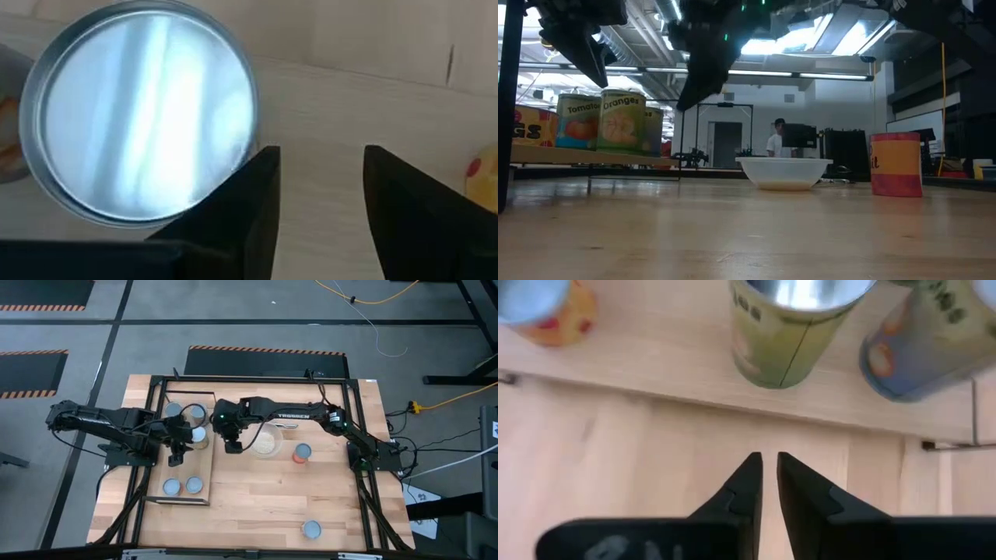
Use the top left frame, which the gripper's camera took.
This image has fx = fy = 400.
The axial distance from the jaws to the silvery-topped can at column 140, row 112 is 1.1 cm.
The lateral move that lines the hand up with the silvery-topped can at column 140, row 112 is 5.2 cm to the left.
